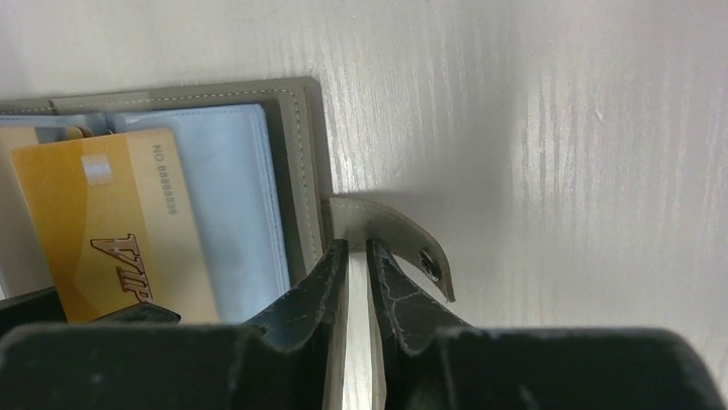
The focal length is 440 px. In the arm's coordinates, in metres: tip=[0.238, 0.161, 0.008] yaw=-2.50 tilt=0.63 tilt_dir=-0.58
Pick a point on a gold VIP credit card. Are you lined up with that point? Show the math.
Gold VIP credit card: at (102, 183)
Going straight down, the gripper lands at: (358, 242)
Gap right in the image ≈ -0.089 m
Gap up in the image ≈ 0.020 m
Image right, in the arm's axes = (cos(yaw), sin(yaw)) = (cos(-2.50), sin(-2.50)) = (-0.801, -0.598)
Image up, in the arm's axes = (-sin(yaw), cos(yaw)) = (0.598, -0.801)
Move = gap right × image right + gap up × image up = -0.089 × (-0.801, -0.598) + 0.020 × (0.598, -0.801) = (0.083, 0.037) m
Target = tip + move = (0.238, 0.161) + (0.083, 0.037) = (0.321, 0.198) m
Distance to move = √(0.083² + 0.037²) = 0.091 m
Lined up (within 0.02 m)? 0.091 ≥ 0.02, so no
